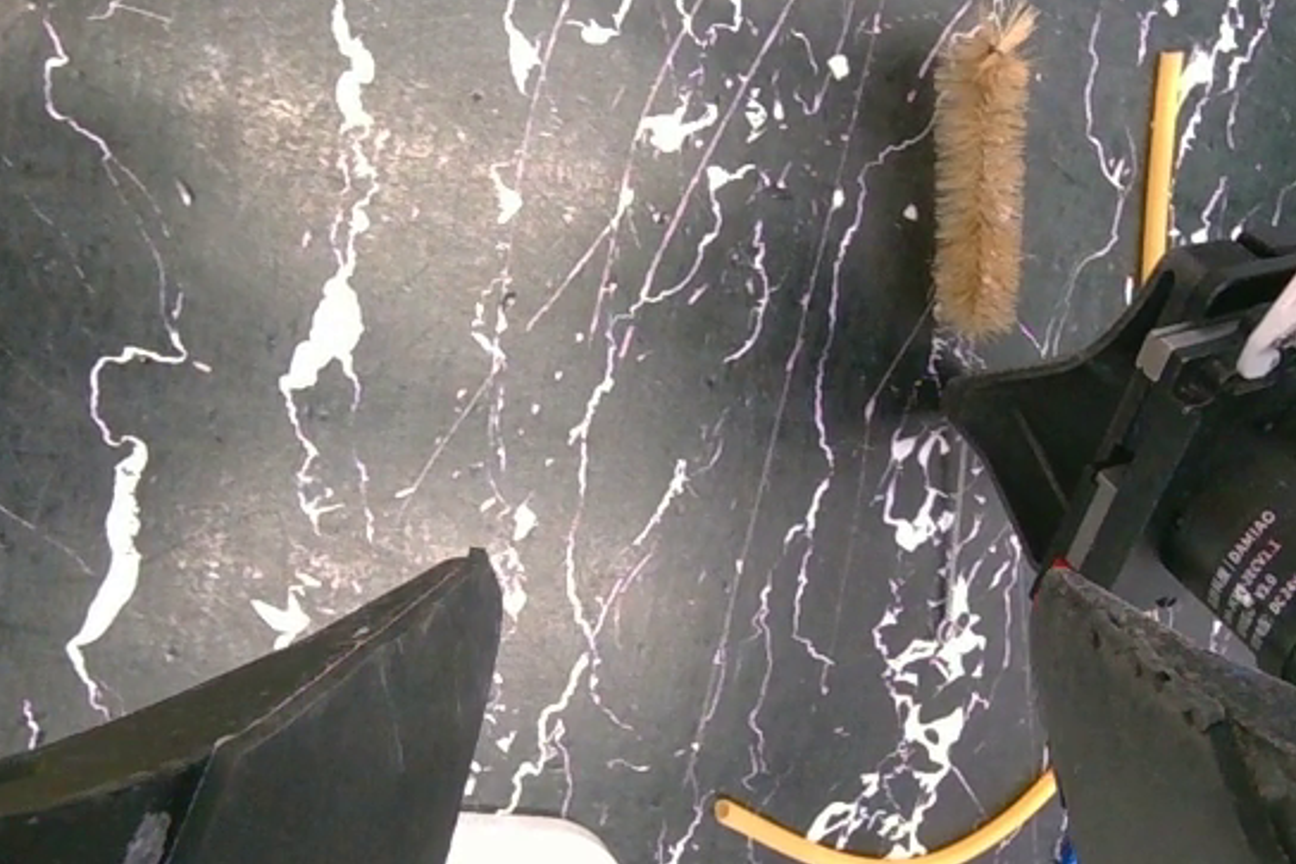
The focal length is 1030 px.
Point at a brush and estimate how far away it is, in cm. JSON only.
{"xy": [982, 67], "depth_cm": 28.0}
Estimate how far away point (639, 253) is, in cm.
27.2
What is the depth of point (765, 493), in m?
0.311
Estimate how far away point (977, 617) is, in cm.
36.9
